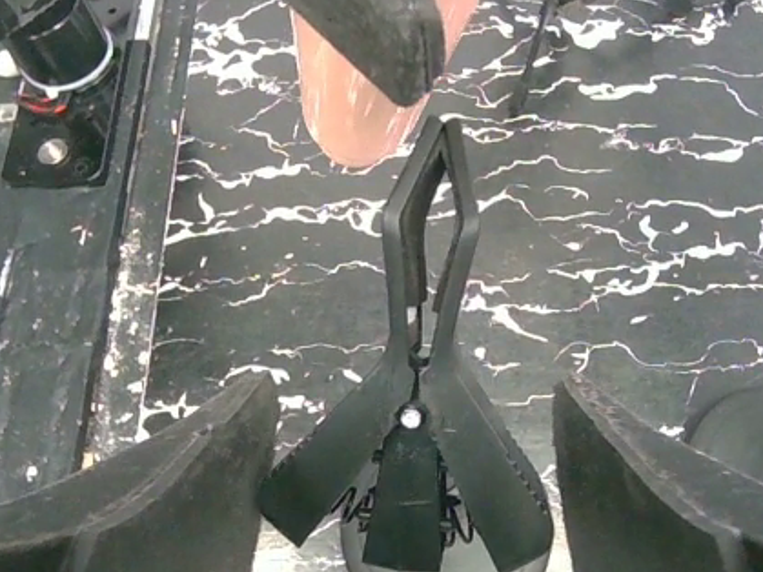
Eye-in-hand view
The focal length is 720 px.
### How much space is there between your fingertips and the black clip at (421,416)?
Around 0.3 inches.

